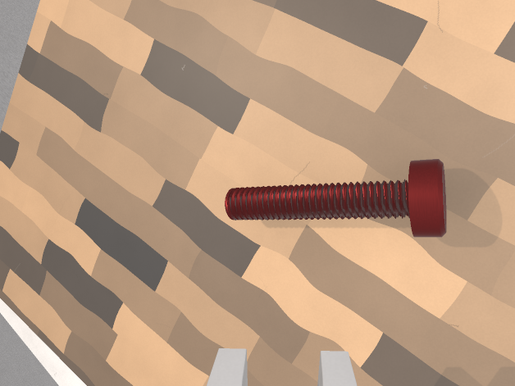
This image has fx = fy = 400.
Does pointing the jaws straight at the bolt require an upward or a downward shift in the gripper camera image?
Answer: up
Does pointing the jaws straight at the spot at pixel (314, 166) require an upward or a downward shift in the gripper camera image?
Answer: up
Is 2.2 inches more than the distance from the fingertips to the spot at pixel (220, 262)? Answer yes or no.
Answer: no
What is the lateral distance, with direction, from the gripper tips to the bolt? Report lengths in inches.
Answer: 1.1 inches to the right
State the lateral offset of the spot at pixel (314, 166) with respect to the gripper tips. Report lengths in inches.
Answer: 0.5 inches to the right
remaining TCP advance to the bolt? Report lengths in inches.
Answer: roughly 2.3 inches
